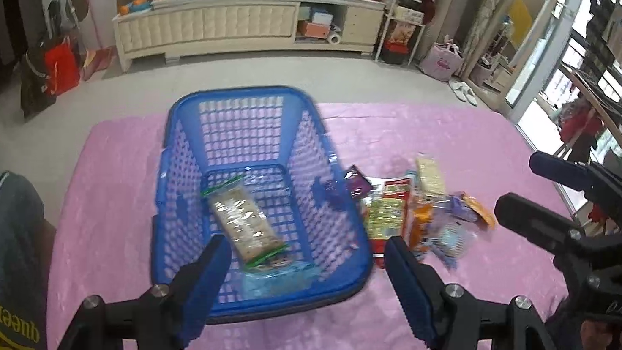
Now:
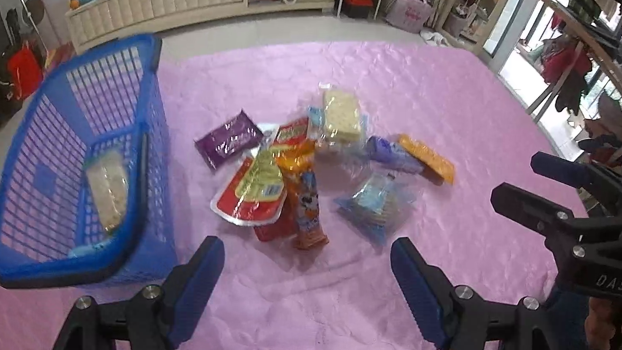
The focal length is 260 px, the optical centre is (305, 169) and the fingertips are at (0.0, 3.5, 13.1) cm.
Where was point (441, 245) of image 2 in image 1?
[486, 274]
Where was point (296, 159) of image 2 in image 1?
[424, 213]
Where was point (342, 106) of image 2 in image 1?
[431, 171]
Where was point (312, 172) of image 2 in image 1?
[432, 222]
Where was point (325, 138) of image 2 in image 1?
[422, 195]
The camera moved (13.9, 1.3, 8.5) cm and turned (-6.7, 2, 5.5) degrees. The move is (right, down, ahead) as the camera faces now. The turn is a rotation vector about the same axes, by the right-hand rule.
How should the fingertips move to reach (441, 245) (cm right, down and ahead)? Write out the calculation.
In image 1: (486, 274)
Lens distortion: too large to triangulate
Depth by eye ≈ 25.3 cm
Right of the camera ≈ 15.2 cm
Down from the camera ≈ 8.5 cm
From the fingertips = (right, down, depth) - fingertips = (15.2, 8.5, 25.3) - (0.0, 3.5, 13.1) = (15.2, 5.0, 12.2) cm
Between the fingers? no
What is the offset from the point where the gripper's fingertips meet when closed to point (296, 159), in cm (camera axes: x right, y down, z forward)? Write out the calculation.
In image 1: (424, 213)
Lens distortion: too large to triangulate
Depth by eye ≈ 19.6 cm
Right of the camera = (x - centre x) · depth / focal length = (296 - 305) · 19.6 / 260 = -0.7 cm
Down from the camera = (y - centre y) · depth / focal length = (159 - 169) · 19.6 / 260 = -0.8 cm
From the fingertips = (right, down, depth) - fingertips = (-0.7, -0.8, 19.6) - (0.0, 3.5, 13.1) = (-0.7, -4.3, 6.5) cm
Between the fingers? no
